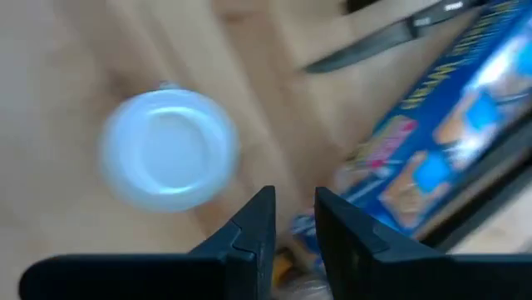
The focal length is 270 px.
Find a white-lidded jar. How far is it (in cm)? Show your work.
Position in the image: (170, 150)
Endpoints: (104, 131), (235, 169)
Apparent size = √((235 - 104)² + (169 - 131)²) = 136 px
Actual size ≈ 9.6 cm
Distance from the camera = focal length × actual size / apparent size = 270 × 9.6 / 136 = 19.1 cm
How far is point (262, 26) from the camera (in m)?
0.205
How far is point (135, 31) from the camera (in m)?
0.179
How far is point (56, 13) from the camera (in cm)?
16.3
